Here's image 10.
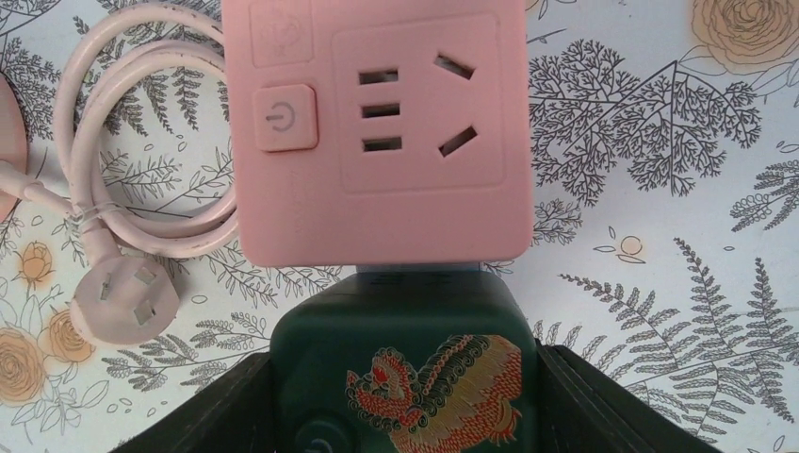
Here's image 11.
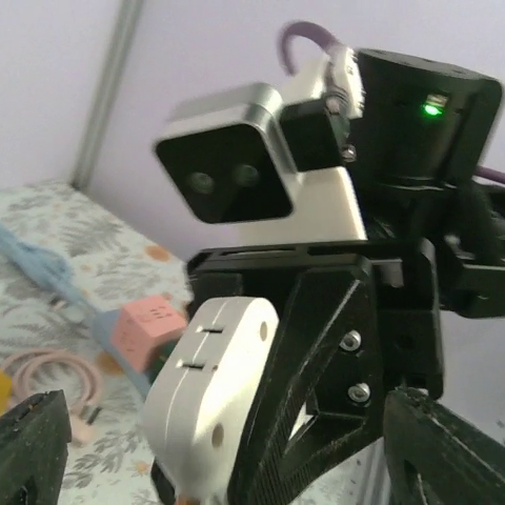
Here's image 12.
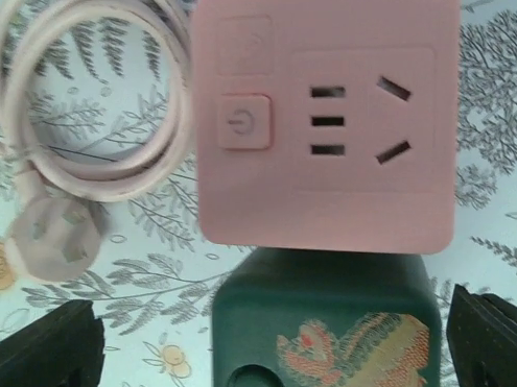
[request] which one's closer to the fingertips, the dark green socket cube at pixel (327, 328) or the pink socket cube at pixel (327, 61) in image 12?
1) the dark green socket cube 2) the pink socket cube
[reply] 1)
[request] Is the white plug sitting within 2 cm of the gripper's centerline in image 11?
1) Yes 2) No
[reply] 1)
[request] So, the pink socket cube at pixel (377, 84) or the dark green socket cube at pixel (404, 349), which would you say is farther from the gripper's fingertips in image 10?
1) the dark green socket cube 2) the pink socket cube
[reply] 2)
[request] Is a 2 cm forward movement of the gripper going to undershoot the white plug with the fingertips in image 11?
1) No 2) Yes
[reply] 1)
